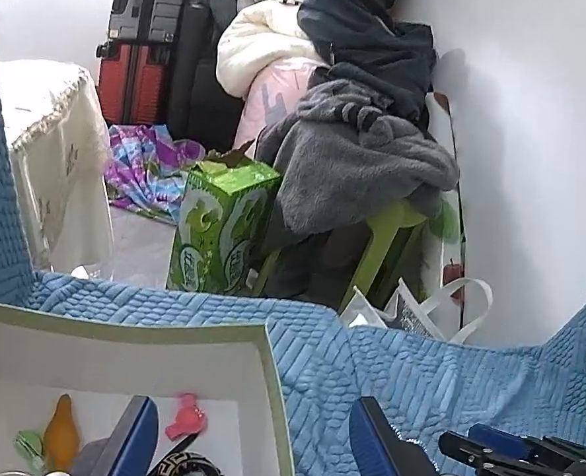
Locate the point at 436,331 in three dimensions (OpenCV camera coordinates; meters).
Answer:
(0.271, 0.166, 0.714)

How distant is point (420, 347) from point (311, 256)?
591mm

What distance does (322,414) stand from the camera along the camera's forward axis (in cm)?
35.0

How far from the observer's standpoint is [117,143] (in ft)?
4.334

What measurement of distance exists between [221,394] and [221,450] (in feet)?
0.160

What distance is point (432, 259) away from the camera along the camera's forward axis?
889 millimetres

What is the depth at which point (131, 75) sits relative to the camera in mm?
1361

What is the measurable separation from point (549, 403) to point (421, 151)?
0.477 m

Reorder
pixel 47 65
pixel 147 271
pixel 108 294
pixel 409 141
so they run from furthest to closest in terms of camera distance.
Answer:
1. pixel 147 271
2. pixel 409 141
3. pixel 47 65
4. pixel 108 294

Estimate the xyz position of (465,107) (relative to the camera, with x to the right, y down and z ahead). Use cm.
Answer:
(45.3, -35.2, 96.5)

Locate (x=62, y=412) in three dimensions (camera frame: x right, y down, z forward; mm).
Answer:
(-180, 133, 259)

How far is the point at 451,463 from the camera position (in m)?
0.343

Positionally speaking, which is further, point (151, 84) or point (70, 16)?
point (70, 16)

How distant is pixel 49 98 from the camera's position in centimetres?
49.6

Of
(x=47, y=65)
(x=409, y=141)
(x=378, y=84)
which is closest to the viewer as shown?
(x=47, y=65)

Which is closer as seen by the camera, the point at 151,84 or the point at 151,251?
the point at 151,251

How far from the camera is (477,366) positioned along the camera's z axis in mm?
487

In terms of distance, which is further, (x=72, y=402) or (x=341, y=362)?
(x=341, y=362)

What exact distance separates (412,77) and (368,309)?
1.827ft

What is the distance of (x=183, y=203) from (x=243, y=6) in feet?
2.730

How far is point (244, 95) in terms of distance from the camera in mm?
1189

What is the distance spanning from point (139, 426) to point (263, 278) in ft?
2.888

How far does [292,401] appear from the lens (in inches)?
14.01
